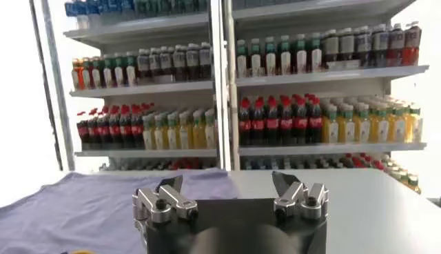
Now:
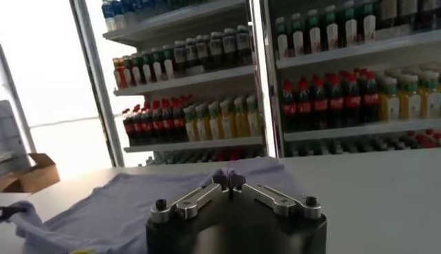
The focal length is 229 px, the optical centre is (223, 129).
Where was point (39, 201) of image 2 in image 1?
out of view
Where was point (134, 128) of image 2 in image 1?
[88, 132]
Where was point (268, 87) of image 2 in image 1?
[226, 103]
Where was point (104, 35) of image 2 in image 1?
[64, 33]
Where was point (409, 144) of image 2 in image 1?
[346, 165]
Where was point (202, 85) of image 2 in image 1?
[165, 94]
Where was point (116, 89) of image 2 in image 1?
[73, 90]
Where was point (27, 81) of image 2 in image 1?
out of view
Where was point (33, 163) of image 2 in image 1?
out of view
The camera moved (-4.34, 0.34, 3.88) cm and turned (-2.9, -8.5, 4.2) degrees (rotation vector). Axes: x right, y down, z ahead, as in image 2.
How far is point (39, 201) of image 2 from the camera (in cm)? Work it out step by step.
Same point in image 1: out of view, so can't triangulate
Depth ≈ 65.1 cm
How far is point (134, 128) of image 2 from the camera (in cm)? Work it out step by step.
Same point in image 1: (88, 132)
Lens distortion: small
Without the rotation = (88, 132) rotated by (2.9, 8.5, -4.2) degrees = (131, 129)
Shift in x = 131 − 134 = -3 px, too small to triangulate
Depth ≈ 141.6 cm
